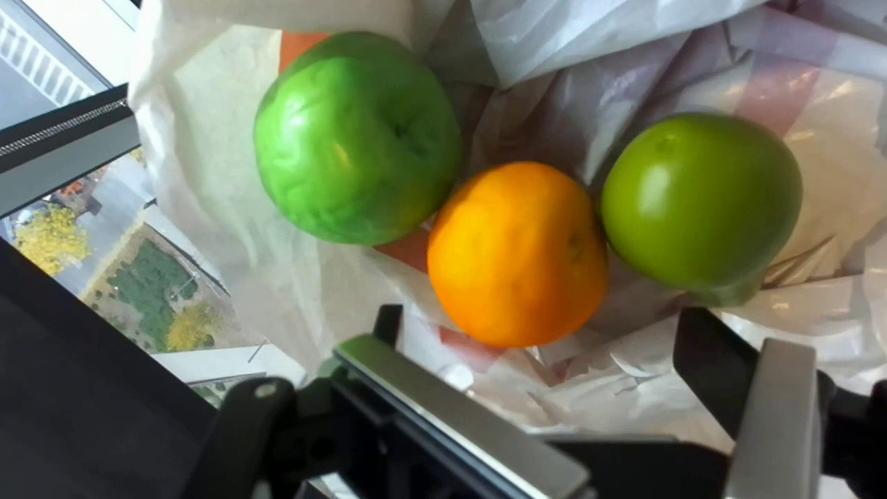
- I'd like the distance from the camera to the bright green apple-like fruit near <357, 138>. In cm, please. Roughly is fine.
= 15
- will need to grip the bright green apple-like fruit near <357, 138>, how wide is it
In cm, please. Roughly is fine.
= 7
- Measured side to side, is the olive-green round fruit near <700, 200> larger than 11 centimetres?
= no
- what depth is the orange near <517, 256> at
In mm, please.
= 164
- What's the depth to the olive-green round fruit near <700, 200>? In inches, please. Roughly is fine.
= 6
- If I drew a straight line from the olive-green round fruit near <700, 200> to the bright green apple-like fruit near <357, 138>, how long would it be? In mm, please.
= 105
